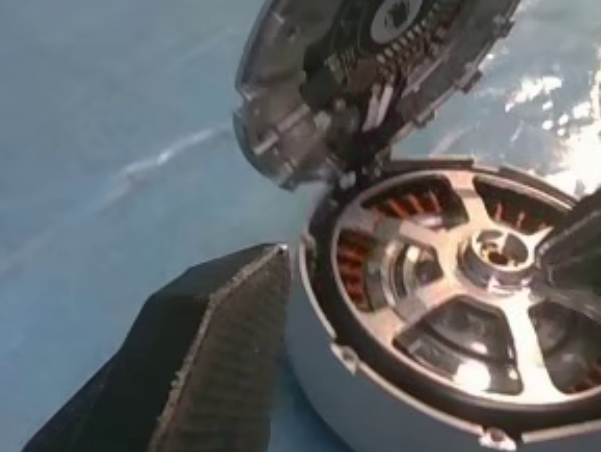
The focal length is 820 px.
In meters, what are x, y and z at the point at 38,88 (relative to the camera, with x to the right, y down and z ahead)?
(-0.083, -0.044, 0.275)

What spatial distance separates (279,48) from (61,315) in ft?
0.310

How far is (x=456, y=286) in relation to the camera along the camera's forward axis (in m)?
0.182

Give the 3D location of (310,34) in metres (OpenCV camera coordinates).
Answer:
(0.002, -0.036, 0.153)

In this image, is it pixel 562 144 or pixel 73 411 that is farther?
pixel 562 144

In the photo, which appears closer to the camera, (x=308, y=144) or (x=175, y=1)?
(x=308, y=144)

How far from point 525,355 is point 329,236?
5.1cm

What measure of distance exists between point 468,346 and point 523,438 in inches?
0.90

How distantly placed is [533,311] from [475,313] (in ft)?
0.044

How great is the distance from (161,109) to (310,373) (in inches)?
5.07

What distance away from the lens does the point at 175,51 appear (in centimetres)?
30.6

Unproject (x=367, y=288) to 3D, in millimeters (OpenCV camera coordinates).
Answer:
(15, 14, 181)

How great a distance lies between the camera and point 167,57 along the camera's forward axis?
0.302 metres

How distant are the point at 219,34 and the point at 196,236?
0.382ft

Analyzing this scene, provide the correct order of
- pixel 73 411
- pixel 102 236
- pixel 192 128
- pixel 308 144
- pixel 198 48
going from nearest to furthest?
pixel 73 411 → pixel 308 144 → pixel 102 236 → pixel 192 128 → pixel 198 48

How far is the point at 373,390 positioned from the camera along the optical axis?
164 mm

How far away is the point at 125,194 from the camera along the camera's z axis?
243 mm

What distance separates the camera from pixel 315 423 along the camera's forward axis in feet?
0.630

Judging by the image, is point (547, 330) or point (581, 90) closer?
point (547, 330)

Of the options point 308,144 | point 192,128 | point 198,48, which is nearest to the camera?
point 308,144

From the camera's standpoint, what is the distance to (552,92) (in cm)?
33.0

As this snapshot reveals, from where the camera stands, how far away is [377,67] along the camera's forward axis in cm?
17.5

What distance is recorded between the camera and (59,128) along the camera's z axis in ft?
0.859
